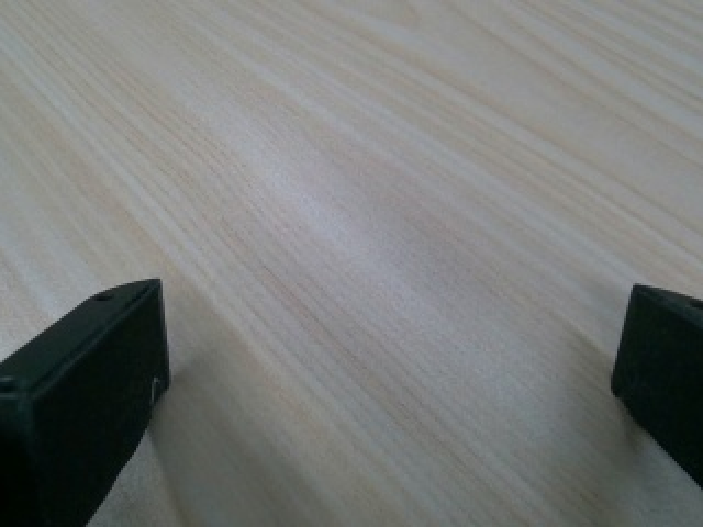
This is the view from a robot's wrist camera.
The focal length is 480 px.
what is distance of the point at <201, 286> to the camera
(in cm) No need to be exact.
approximately 11 cm
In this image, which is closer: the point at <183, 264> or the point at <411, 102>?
the point at <183, 264>
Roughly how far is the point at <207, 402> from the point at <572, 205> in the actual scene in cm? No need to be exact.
approximately 10 cm
